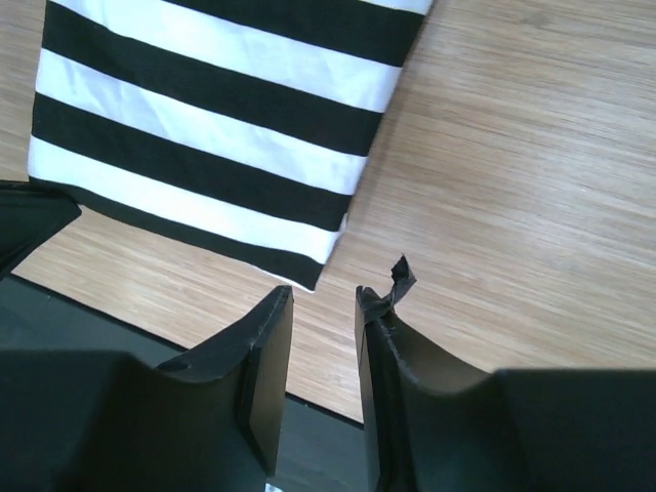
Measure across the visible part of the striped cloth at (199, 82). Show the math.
Actual span ≈ 15.1 cm
Opposite edges: (45, 26), (370, 145)
Span in the image = √((370 - 45)² + (145 - 26)²) = 346 px
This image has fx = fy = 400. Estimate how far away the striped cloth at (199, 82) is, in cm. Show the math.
Depth = focal length · actual span / span in the image = 400 · 15.1 / 346 = 17.5 cm
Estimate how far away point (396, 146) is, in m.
0.183
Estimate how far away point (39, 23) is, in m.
0.219
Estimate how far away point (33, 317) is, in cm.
34.7
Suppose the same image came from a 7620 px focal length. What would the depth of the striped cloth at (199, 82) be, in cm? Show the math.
Depth = focal length · actual span / span in the image = 7620 · 15.1 / 346 = 332.5 cm
